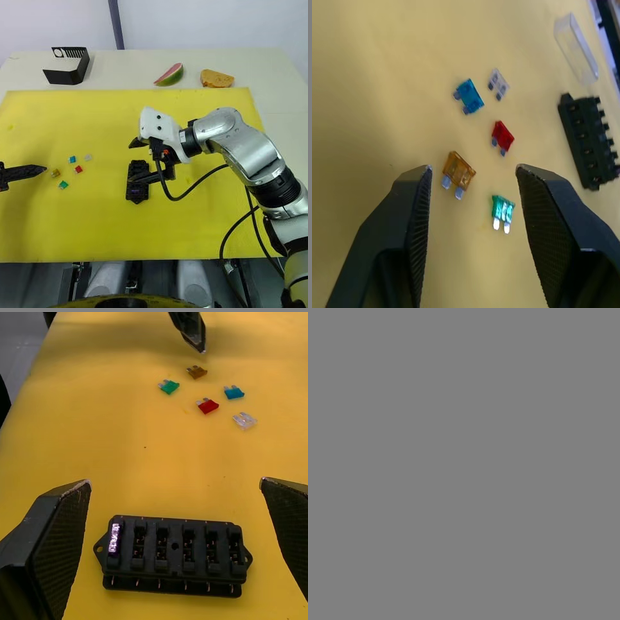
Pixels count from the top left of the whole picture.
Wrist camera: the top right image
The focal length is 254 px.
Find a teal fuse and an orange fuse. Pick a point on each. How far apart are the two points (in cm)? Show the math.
Teal fuse: pixel (503, 208), depth ≈ 14.8 cm
Orange fuse: pixel (458, 174), depth ≈ 13.2 cm
Gap in the image plane ≈ 3.5 cm
Depth gap = 14.8 − 13.2 = 1.6 cm
Straight-line distance = √(gap in the image plane² + depth gap²) = √(3.5² + 1.6²) = 3.8 cm
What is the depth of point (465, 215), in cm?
13.1
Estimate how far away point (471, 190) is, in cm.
13.8
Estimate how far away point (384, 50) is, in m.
0.12
